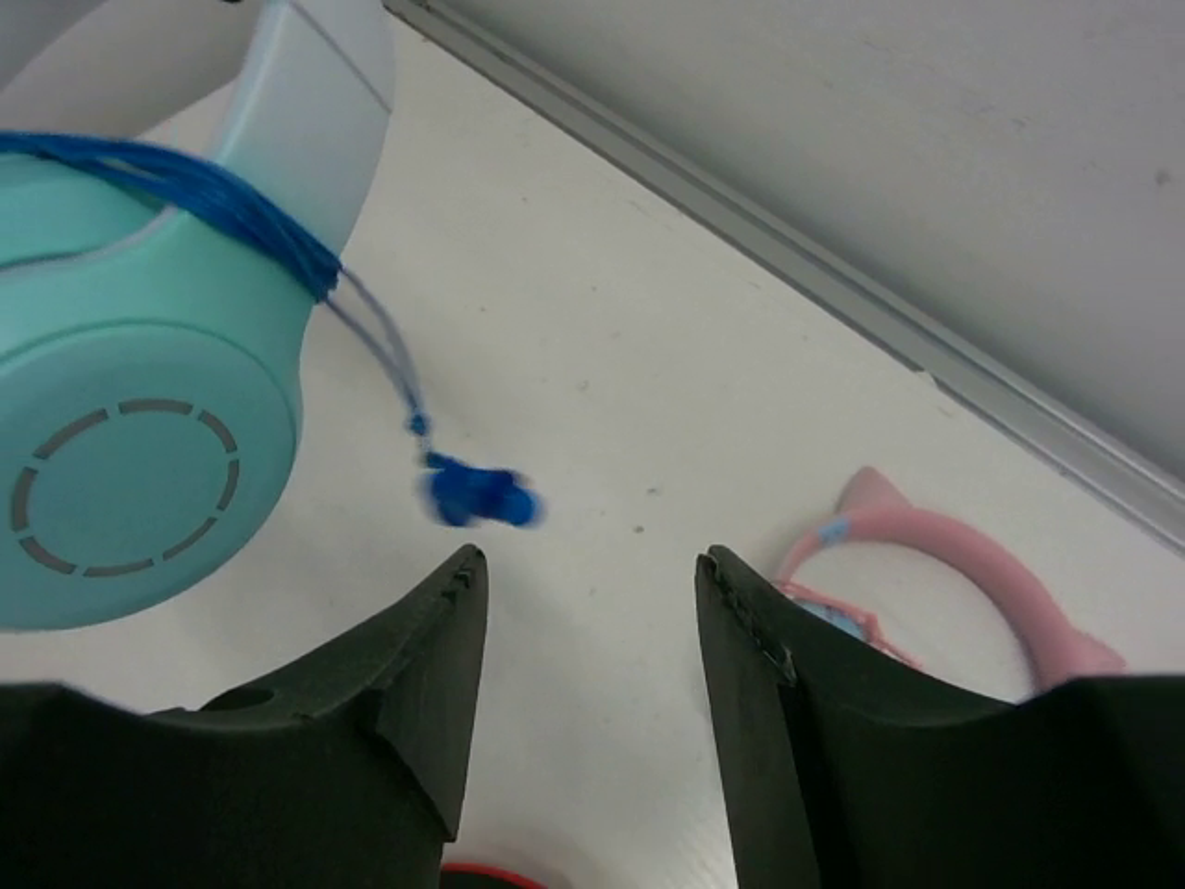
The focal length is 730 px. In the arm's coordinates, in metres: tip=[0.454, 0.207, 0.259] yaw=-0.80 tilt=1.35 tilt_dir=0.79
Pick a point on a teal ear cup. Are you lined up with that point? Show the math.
Teal ear cup: at (150, 347)
Where the gripper would land if lowered vertically: (625, 740)
Error right in the image ~ -0.061 m
Error up in the image ~ 0.013 m
Image right, in the arm's axes = (cos(yaw), sin(yaw)) = (cos(-0.80), sin(-0.80)) = (0.697, -0.717)
Image up, in the arm's axes = (-sin(yaw), cos(yaw)) = (0.717, 0.697)
Move = error right * image right + error up * image up = -0.061 * (0.697, -0.717) + 0.013 * (0.717, 0.697) = (-0.033, 0.053) m
Goal = tip + move = (0.454, 0.207) + (-0.033, 0.053) = (0.421, 0.260) m
Length of the move = sqrt((-0.033)**2 + 0.053**2) = 0.062 m
Lined up (within 0.02 m)? 0.062 >= 0.02, so no
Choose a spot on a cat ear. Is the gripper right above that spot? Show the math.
Cat ear: at (871, 489)
Where the gripper would land if lowered vertically: (625, 740)
Error right in the image ~ 0.149 m
Error up in the image ~ 0.134 m
Image right, in the arm's axes = (cos(yaw), sin(yaw)) = (cos(-0.80), sin(-0.80)) = (0.697, -0.717)
Image up, in the arm's axes = (-sin(yaw), cos(yaw)) = (0.717, 0.697)
Move = error right * image right + error up * image up = 0.149 * (0.697, -0.717) + 0.134 * (0.717, 0.697) = (0.200, -0.013) m
Goal = tip + move = (0.454, 0.207) + (0.200, -0.013) = (0.654, 0.194) m
Length of the move = sqrt(0.200**2 + (-0.013)**2) = 0.200 m
Lined up (within 0.02 m)? 0.200 >= 0.02, so no
